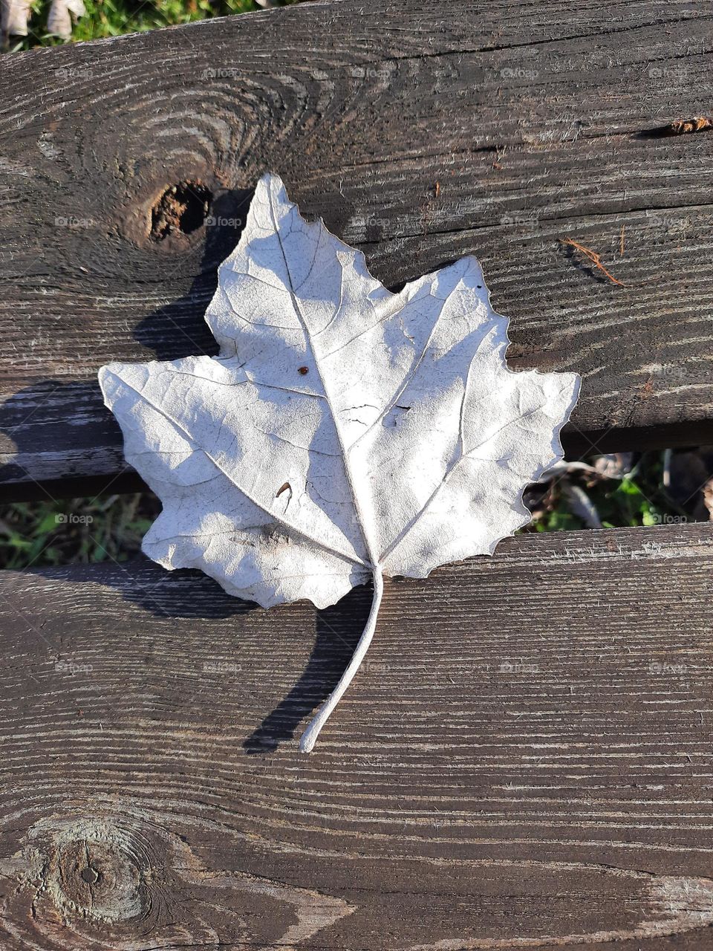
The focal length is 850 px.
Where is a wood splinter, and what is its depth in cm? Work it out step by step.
Position in the image: (591, 258)
Endpoints: (560, 238), (624, 285)
Apparent size = sqrt((624 - 560)^2 + (285 - 238)^2) = 79 px
True size: about 1.7 cm
Depth = focal length * true size / apparent size = 850 * 1.7 / 79 = 18.3 cm
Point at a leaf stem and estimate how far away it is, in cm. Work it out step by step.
Position in the image: (349, 672)
Endpoints: (307, 751), (383, 578)
Apparent size = sqrt((383 - 307)^2 + (751 - 578)^2) = 189 px
True size: about 3.7 cm
Depth = focal length * true size / apparent size = 850 * 3.7 / 189 = 16.6 cm
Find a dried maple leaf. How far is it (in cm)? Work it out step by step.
Position in the image: (338, 422)
Endpoints: (128, 446), (575, 398)
Apparent size = sqrt((575 - 128)^2 + (446 - 398)^2) = 450 px
True size: about 8.9 cm
Depth = focal length * true size / apparent size = 850 * 8.9 / 450 = 16.8 cm
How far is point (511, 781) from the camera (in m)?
0.17
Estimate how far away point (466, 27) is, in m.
0.19
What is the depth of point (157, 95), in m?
0.19
